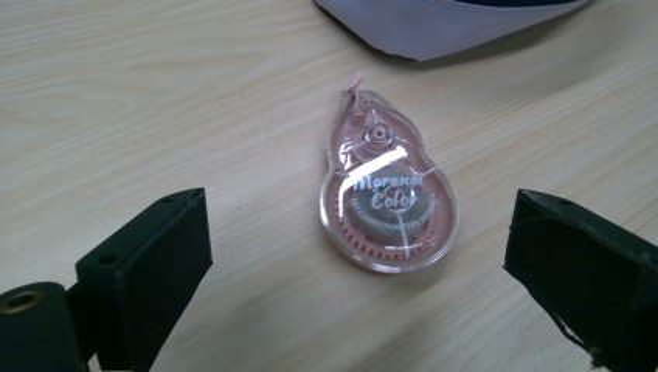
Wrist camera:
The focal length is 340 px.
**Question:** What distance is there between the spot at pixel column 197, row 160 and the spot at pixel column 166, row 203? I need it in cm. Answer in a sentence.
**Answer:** The spot at pixel column 197, row 160 and the spot at pixel column 166, row 203 are 6.4 centimeters apart.

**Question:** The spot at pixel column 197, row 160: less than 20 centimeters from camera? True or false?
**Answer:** true

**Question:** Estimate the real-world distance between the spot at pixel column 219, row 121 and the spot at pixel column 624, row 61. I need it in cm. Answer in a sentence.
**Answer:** The distance of the spot at pixel column 219, row 121 from the spot at pixel column 624, row 61 is about 24.0 centimeters.

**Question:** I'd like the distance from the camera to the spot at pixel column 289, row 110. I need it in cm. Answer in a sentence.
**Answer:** The distance between the lens and the spot at pixel column 289, row 110 is 16.1 centimeters.

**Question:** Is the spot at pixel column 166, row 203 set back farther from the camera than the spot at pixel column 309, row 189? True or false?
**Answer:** false

